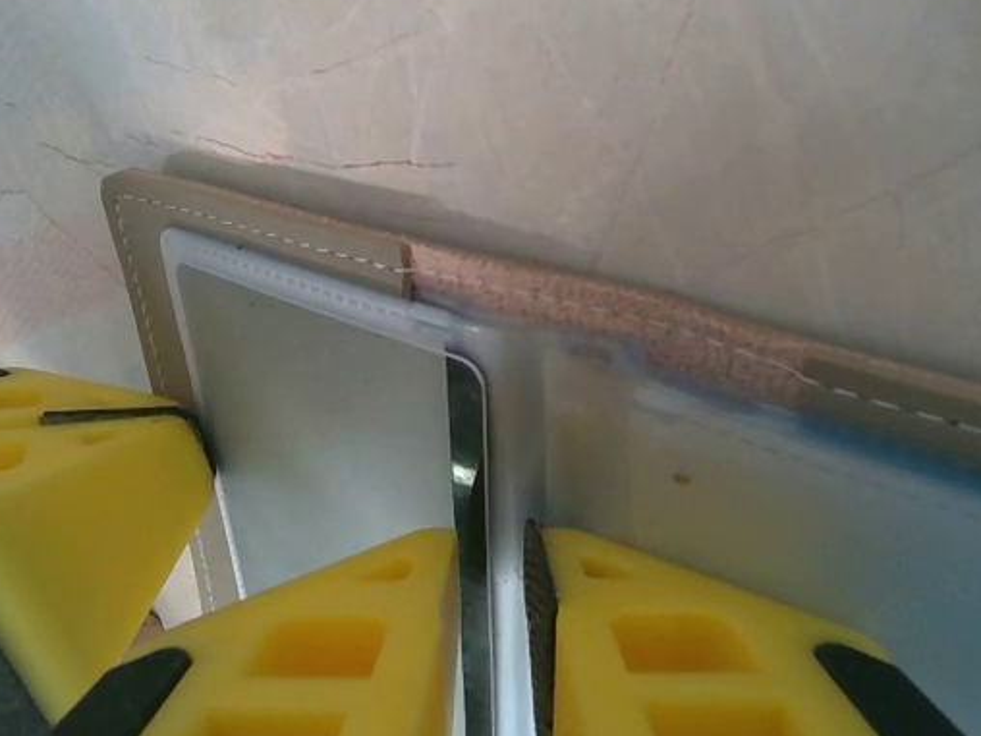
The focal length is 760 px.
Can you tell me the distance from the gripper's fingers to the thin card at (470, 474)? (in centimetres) roughly 1.3 cm
